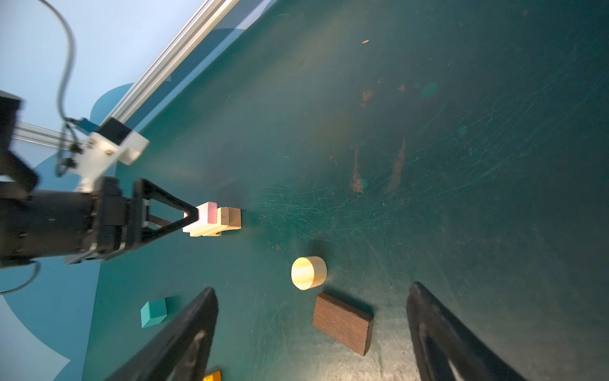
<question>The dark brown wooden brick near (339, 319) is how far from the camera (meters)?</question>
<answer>about 0.216 meters</answer>
